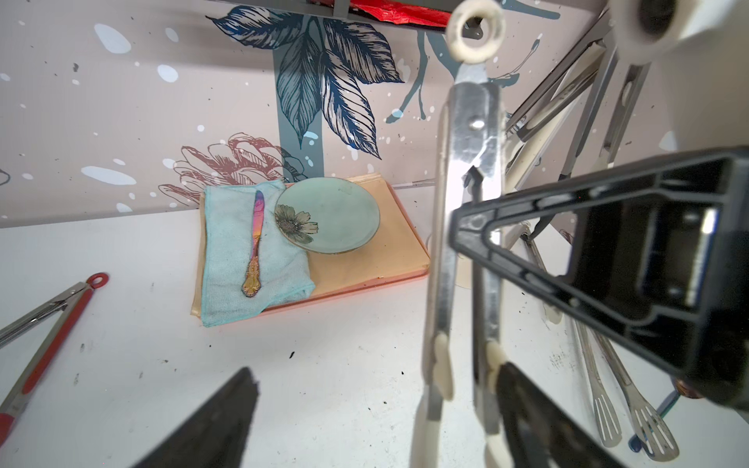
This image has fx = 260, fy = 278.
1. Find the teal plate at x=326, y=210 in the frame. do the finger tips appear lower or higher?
The finger tips are lower in the frame.
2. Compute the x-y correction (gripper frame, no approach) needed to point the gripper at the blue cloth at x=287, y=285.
Shift 121 mm left and 147 mm down.
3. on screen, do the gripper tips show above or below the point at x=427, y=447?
The gripper tips appear above the point at x=427, y=447 in the 2D image.
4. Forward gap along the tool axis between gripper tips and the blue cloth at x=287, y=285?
236 mm in the pointing direction.
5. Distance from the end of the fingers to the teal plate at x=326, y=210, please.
It measures 448 mm.
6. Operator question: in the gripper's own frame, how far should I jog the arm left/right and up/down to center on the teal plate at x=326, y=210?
Move 92 mm left and 118 mm down.
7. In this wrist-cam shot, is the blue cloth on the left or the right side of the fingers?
The blue cloth? left.
